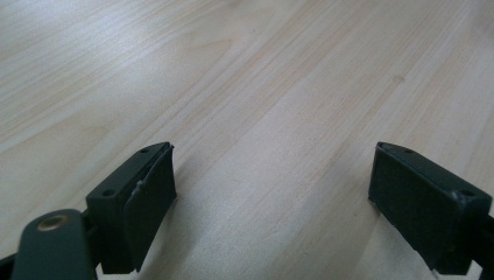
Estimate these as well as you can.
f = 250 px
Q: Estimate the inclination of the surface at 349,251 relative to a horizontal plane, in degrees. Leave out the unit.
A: 0
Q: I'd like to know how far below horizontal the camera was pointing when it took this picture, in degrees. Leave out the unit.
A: 62
